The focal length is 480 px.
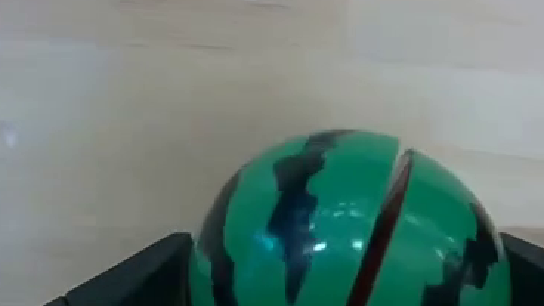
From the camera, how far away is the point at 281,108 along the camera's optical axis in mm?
121

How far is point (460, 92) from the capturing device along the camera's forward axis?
0.408ft

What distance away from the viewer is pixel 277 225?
0.08 m

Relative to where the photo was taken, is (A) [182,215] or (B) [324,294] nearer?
(B) [324,294]

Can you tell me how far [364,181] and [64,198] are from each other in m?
0.08

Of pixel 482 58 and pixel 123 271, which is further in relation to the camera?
pixel 482 58

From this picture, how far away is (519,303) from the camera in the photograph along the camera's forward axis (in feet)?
0.29

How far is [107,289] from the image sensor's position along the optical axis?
0.253 ft

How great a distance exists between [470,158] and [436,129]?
0.01 meters

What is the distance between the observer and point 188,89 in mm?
118

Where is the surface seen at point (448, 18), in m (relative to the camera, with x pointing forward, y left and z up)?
(0.121, -0.045, 0.034)

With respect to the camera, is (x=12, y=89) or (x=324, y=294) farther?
(x=12, y=89)

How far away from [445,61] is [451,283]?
6.9 cm

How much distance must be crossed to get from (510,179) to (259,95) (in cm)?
7.3

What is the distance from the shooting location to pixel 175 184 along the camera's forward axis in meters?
0.12

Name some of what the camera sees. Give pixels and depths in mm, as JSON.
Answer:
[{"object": "green striped toy watermelon", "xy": [345, 283], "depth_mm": 72}]

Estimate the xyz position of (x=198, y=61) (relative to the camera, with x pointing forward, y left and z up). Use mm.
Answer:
(118, 17, 22)

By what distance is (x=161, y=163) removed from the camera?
0.12 metres
